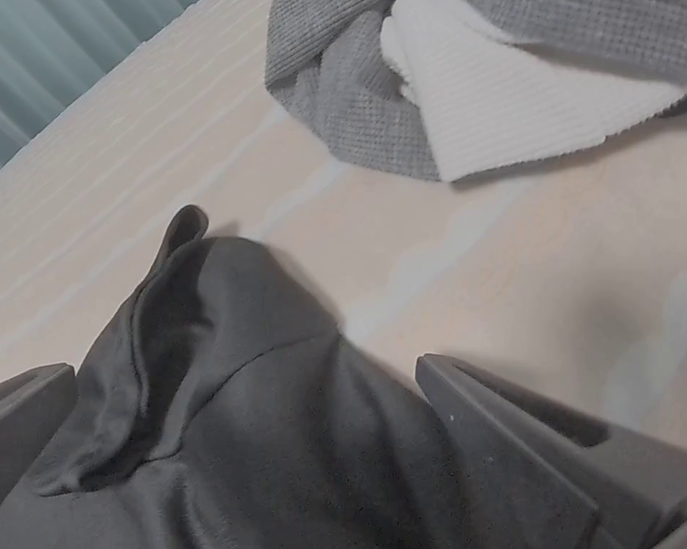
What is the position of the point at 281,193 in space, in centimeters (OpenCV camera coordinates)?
(-3.1, -4.1, 18.7)

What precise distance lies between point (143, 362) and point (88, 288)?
0.456 feet

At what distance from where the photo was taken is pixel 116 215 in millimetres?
252

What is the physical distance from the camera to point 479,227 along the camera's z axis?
13.7cm

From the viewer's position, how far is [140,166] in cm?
28.2

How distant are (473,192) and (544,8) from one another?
0.230 feet

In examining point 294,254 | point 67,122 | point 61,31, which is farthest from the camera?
point 61,31

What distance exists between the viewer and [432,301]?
130 millimetres

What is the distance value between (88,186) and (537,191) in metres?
0.383

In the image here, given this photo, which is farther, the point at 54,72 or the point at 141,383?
the point at 54,72

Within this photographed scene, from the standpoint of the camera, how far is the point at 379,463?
0.097 m

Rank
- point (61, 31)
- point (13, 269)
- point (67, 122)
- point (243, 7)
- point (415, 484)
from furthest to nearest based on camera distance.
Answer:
point (61, 31) > point (67, 122) > point (243, 7) > point (13, 269) > point (415, 484)

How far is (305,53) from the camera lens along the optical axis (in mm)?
179

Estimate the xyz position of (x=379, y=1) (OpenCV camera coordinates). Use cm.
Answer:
(2.4, -12.5, 14.8)

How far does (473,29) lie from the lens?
0.390 feet

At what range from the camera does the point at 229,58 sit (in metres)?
0.336

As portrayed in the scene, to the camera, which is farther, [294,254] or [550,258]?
[294,254]

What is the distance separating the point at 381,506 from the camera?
0.092 m

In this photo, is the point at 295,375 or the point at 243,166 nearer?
the point at 295,375

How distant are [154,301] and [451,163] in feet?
0.390

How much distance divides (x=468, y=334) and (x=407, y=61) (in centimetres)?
10.5

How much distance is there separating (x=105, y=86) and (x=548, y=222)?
872 mm

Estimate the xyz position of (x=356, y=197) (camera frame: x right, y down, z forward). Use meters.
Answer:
(0.007, -0.033, 0.166)
